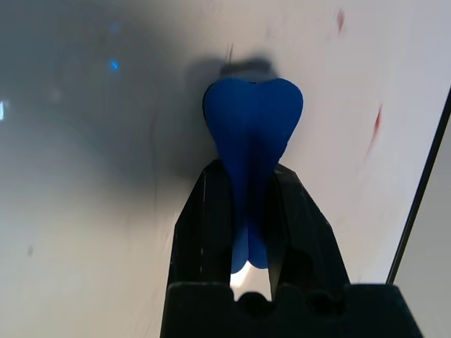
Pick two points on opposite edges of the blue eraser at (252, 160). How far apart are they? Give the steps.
Physical size ≈ 6.4 cm
Edge pixels: (252, 81), (252, 264)
Size in pixels = 264 - 81 = 183 px
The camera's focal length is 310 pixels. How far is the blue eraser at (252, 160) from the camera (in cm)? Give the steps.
Depth = focal length · physical size / size in pixels = 310 · 6.4 / 183 = 10.8 cm
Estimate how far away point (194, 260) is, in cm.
7.3
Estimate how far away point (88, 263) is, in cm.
11.6
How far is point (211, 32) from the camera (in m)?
0.103
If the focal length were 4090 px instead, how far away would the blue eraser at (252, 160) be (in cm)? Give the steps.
Depth = focal length · physical size / size in pixels = 4090 · 6.4 / 183 = 143.0 cm
